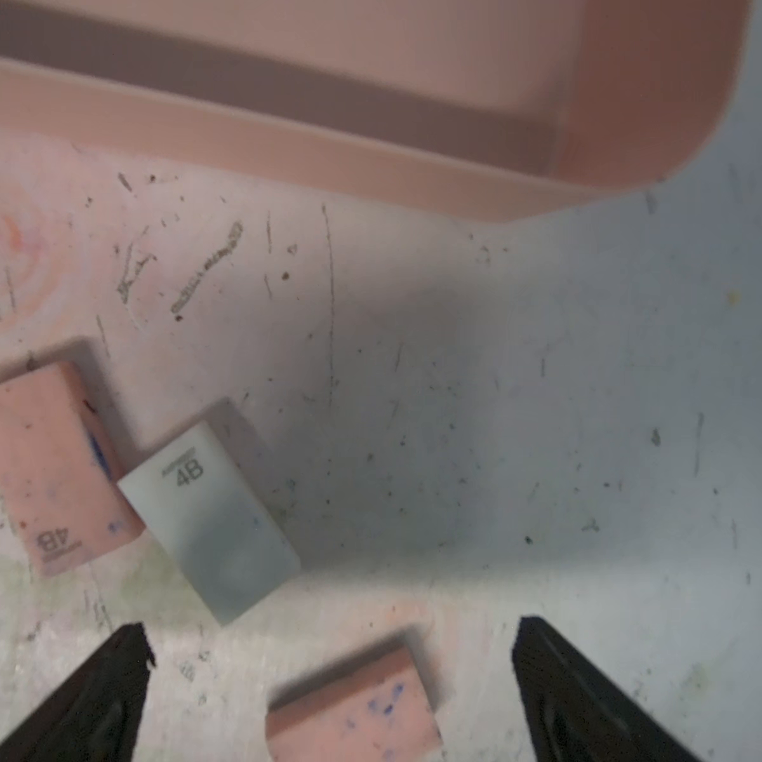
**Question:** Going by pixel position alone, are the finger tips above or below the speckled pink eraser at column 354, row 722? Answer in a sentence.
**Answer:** In the photo, the finger tips are above the speckled pink eraser at column 354, row 722.

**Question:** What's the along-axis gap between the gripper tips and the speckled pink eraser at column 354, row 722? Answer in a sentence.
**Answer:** The approach depth from the fingertips to the speckled pink eraser at column 354, row 722 is about 5 millimeters.

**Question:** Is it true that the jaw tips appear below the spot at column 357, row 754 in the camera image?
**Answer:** No.

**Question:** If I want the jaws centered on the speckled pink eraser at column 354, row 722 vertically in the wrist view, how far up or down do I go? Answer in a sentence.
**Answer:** In the wrist view, the vertical jog that puts the tool tip in line with the speckled pink eraser at column 354, row 722 is 40 millimeters down.

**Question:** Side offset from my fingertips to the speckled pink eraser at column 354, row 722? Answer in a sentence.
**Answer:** For the fingers to line up with the speckled pink eraser at column 354, row 722, the hand should shift 9 millimeters to the right.

